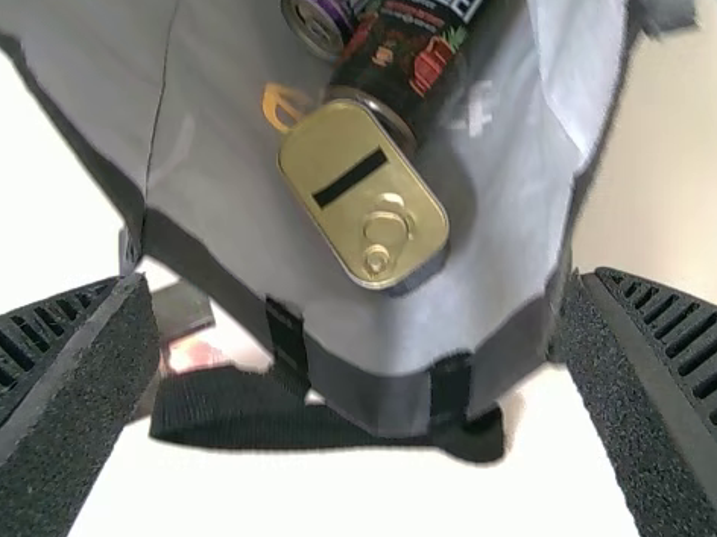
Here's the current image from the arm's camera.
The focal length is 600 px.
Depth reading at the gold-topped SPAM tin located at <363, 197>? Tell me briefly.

29.9 cm, roughly.

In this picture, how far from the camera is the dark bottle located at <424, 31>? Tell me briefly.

Estimated at 31.3 cm.

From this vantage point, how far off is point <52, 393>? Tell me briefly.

Around 8.3 cm.

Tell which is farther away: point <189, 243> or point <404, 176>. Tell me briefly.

It would be point <404, 176>.

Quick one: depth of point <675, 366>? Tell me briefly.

About 8.1 cm from the camera.

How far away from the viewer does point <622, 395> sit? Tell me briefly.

It's roughly 8.6 cm from the lens.

